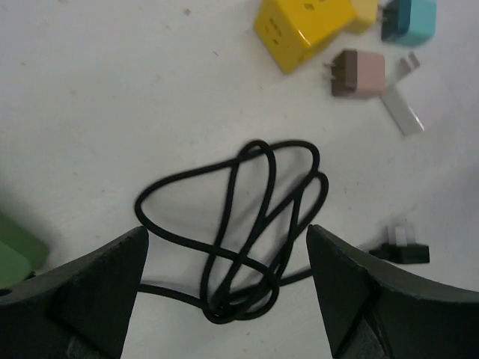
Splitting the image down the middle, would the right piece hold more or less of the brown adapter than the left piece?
more

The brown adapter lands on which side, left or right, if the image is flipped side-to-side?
left

